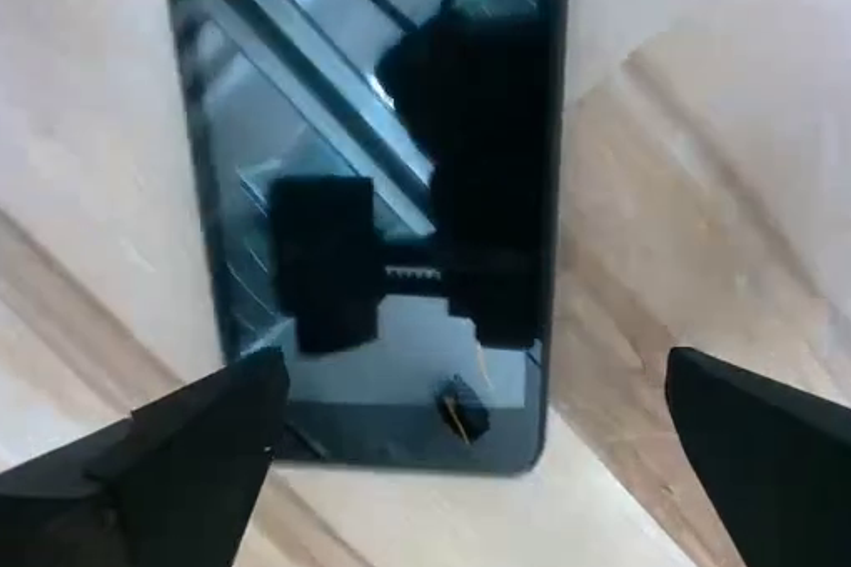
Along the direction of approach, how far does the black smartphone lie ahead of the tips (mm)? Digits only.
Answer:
27
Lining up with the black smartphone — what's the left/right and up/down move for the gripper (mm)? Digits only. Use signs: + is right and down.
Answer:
(-23, -56)
